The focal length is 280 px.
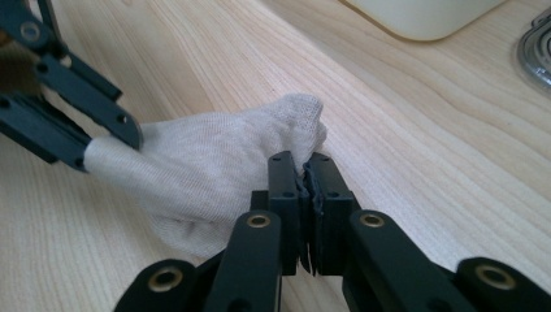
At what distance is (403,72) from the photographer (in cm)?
15.9

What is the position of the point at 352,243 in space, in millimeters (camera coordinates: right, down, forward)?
(18, 20, 65)

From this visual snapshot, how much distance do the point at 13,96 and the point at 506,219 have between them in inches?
7.30

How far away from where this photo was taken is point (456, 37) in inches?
6.70

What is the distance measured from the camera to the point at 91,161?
0.304ft

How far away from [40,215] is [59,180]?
0.018m

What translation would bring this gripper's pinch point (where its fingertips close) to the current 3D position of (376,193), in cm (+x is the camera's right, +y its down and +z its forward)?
(3.6, 0.8, 1.2)

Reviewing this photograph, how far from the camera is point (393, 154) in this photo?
0.133 meters

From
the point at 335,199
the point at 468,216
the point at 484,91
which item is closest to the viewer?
the point at 335,199

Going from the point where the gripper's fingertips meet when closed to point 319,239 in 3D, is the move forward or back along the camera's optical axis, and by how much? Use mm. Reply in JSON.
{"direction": "back", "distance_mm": 38}

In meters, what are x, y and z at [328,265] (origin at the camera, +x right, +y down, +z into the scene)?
(0.014, 0.029, 0.075)

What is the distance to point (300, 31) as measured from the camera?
181 mm

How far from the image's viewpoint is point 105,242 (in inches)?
4.71

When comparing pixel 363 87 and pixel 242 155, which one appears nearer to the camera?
pixel 242 155

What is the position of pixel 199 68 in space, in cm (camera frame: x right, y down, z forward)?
(-4.5, -5.3, 16.9)

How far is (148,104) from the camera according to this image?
15.7 cm

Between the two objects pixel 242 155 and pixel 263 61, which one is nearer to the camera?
pixel 242 155

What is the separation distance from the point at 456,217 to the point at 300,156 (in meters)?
0.077

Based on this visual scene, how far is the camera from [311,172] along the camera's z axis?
84 millimetres

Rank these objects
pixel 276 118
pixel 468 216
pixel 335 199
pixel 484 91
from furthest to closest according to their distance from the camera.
pixel 484 91 → pixel 468 216 → pixel 276 118 → pixel 335 199

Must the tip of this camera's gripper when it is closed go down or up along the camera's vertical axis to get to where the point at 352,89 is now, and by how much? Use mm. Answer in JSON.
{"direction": "up", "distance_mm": 45}

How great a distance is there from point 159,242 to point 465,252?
0.124 metres

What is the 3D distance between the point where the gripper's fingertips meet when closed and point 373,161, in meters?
0.042

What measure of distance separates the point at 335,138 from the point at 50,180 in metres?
0.141

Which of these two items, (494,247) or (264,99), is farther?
(264,99)

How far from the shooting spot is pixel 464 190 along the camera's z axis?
12.2 centimetres

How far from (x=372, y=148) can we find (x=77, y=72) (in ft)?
0.415
